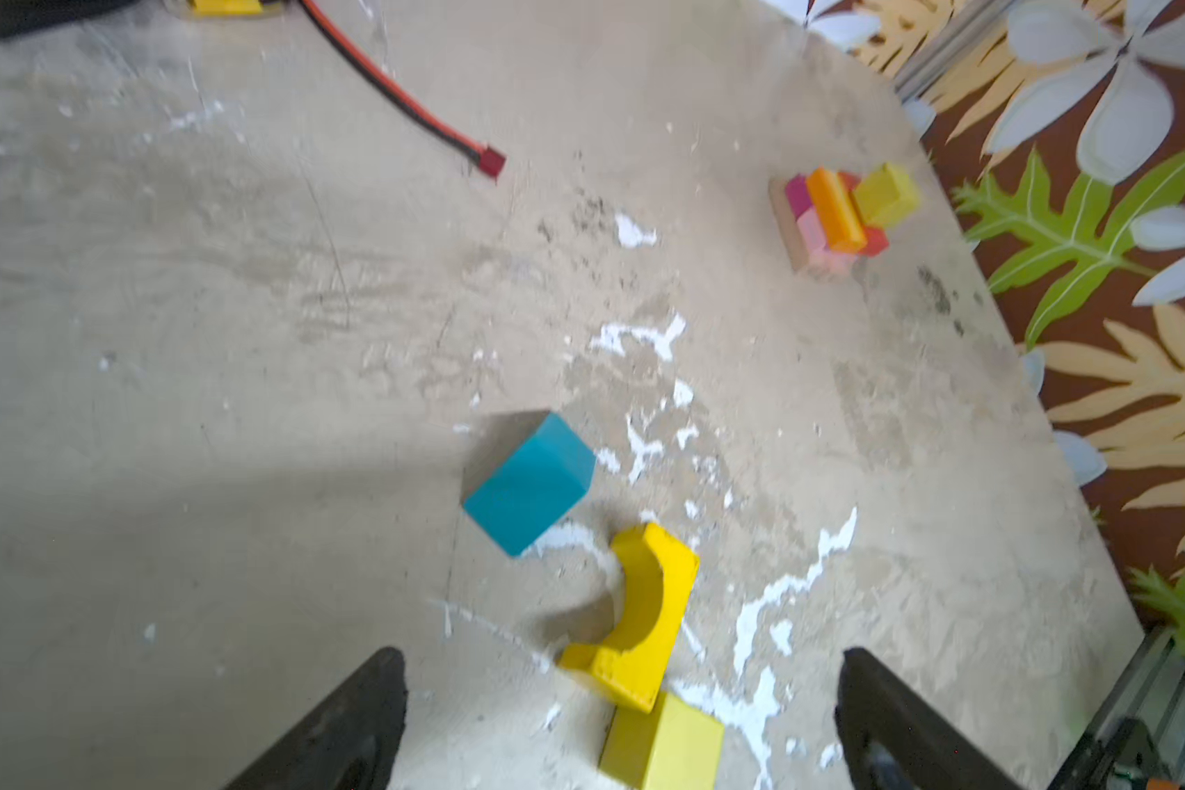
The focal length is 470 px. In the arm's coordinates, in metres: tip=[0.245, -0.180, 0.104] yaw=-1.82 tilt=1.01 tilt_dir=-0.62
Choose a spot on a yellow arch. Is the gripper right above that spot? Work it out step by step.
Yellow arch: pixel (640, 614)
Spot straight below the gripper: (486, 670)
Error right in the image ≈ 0.055 m
Error up in the image ≈ 0.017 m
Image right, in the arm's axes = (cos(yaw), sin(yaw)) = (cos(-1.82), sin(-1.82)) = (-0.247, -0.969)
Image up, in the arm's axes = (-sin(yaw), cos(yaw)) = (0.969, -0.247)
Move = error right * image right + error up * image up = 0.055 * (-0.247, -0.969) + 0.017 * (0.969, -0.247) = (0.003, -0.057) m
Target = tip + move = (0.245, -0.180) + (0.003, -0.057) = (0.248, -0.237) m
Distance to move = sqrt(0.003^2 + (-0.057)^2) = 0.057 m
Lined up (within 0.02 m)? 0.057 >= 0.02, so no
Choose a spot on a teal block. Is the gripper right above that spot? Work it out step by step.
Teal block: pixel (528, 480)
Spot straight below the gripper: (486, 670)
Error right in the image ≈ 0.003 m
Error up in the image ≈ 0.060 m
Image right, in the arm's axes = (cos(yaw), sin(yaw)) = (cos(-1.82), sin(-1.82)) = (-0.247, -0.969)
Image up, in the arm's axes = (-sin(yaw), cos(yaw)) = (0.969, -0.247)
Move = error right * image right + error up * image up = 0.003 * (-0.247, -0.969) + 0.060 * (0.969, -0.247) = (0.057, -0.018) m
Target = tip + move = (0.245, -0.180) + (0.057, -0.018) = (0.302, -0.198) m
Distance to move = sqrt(0.057^2 + (-0.018)^2) = 0.060 m
Lined up (within 0.02 m)? 0.060 >= 0.02, so no
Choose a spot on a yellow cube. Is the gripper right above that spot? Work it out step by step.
Yellow cube: pixel (662, 752)
Spot straight below the gripper: (486, 670)
Error right in the image ≈ 0.055 m
Error up in the image ≈ -0.024 m
Image right, in the arm's axes = (cos(yaw), sin(yaw)) = (cos(-1.82), sin(-1.82)) = (-0.247, -0.969)
Image up, in the arm's axes = (-sin(yaw), cos(yaw)) = (0.969, -0.247)
Move = error right * image right + error up * image up = 0.055 * (-0.247, -0.969) + (-0.024) * (0.969, -0.247) = (-0.037, -0.047) m
Target = tip + move = (0.245, -0.180) + (-0.037, -0.047) = (0.208, -0.227) m
Distance to move = sqrt((-0.037)^2 + (-0.047)^2) = 0.060 m
Lined up (within 0.02 m)? 0.060 >= 0.02, so no
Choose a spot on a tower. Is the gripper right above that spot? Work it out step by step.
Tower: pixel (839, 216)
Spot straight below the gripper: (486, 670)
Error right in the image ≈ 0.206 m
Error up in the image ≈ 0.264 m
Image right, in the arm's axes = (cos(yaw), sin(yaw)) = (cos(-1.82), sin(-1.82)) = (-0.247, -0.969)
Image up, in the arm's axes = (-sin(yaw), cos(yaw)) = (0.969, -0.247)
Move = error right * image right + error up * image up = 0.206 * (-0.247, -0.969) + 0.264 * (0.969, -0.247) = (0.205, -0.265) m
Target = tip + move = (0.245, -0.180) + (0.205, -0.265) = (0.450, -0.445) m
Distance to move = sqrt(0.205^2 + (-0.265)^2) = 0.335 m
Lined up (within 0.02 m)? 0.335 >= 0.02, so no
